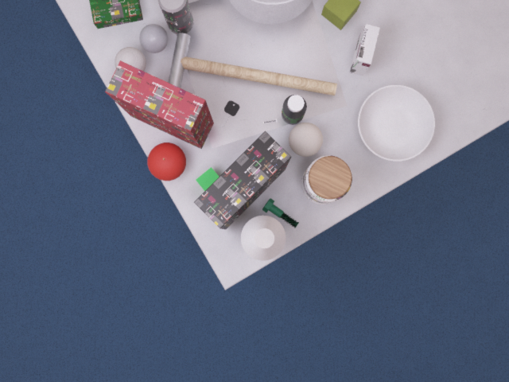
> Find the distance between the can and the camera. In inches, please.
About 44.8 in
> how wide is the ball at (153, 38), more than 4 in? Write 1 for yes and 0 for no.
0
> Estimate how far the can at (177, 15) lies from the key at (230, 111) in the physical scene. In inches, please.
About 8.4 in
> Compute the norm of the vector from the bolt at (279, 212) to the ball at (153, 38). In inches, please.
About 16.4 in
